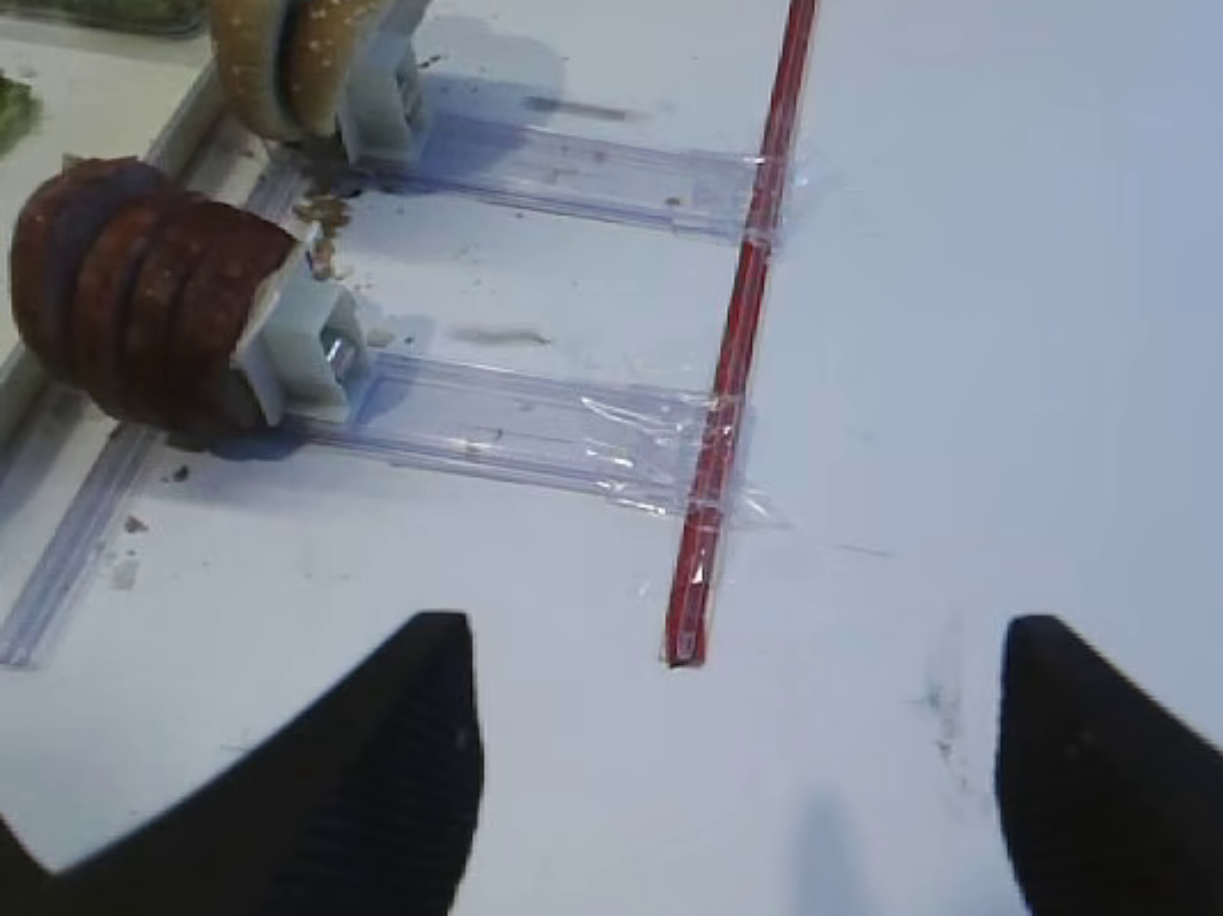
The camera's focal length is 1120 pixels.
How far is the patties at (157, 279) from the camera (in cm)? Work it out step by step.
Actual size ≈ 6.4 cm
Endpoints: (122, 418), (181, 187)
Apparent size = √((181 − 122)² + (418 − 187)²) = 238 px
Depth = focal length × actual size ÷ apparent size = 1120 × 6.4 ÷ 238 = 30.1 cm
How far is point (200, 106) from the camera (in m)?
0.38
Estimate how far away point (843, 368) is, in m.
0.36
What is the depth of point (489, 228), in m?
0.38
